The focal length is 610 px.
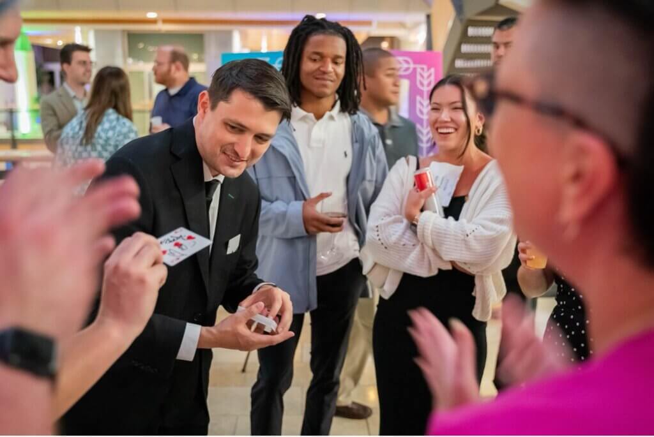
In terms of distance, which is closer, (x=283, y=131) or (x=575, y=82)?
(x=575, y=82)

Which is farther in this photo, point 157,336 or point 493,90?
point 157,336

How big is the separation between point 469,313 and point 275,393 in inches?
35.3

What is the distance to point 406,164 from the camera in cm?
246

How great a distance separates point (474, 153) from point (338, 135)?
0.65 meters

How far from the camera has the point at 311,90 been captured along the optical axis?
269cm

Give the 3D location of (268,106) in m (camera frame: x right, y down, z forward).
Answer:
(-0.18, -0.35, 1.90)

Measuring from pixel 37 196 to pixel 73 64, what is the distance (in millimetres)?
4753

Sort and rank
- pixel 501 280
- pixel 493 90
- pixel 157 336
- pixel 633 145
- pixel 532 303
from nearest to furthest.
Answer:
pixel 633 145 → pixel 493 90 → pixel 157 336 → pixel 501 280 → pixel 532 303

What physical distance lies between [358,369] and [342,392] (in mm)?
175

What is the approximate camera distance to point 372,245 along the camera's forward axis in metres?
2.36

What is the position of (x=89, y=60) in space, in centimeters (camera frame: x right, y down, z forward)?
(-195, -130, 498)

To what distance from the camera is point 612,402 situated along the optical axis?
0.54m

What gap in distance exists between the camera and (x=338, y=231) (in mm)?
2529

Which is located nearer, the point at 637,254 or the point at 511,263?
the point at 637,254

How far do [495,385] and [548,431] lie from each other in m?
2.27

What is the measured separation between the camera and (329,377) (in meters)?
2.81

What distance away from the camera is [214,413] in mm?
3348

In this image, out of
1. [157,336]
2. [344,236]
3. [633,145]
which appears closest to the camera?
[633,145]

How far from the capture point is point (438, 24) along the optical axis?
10.3m

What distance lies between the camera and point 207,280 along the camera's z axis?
70.4 inches

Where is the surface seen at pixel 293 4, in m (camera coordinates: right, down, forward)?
(-0.58, -3.72, 10.49)

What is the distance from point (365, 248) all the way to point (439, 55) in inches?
124
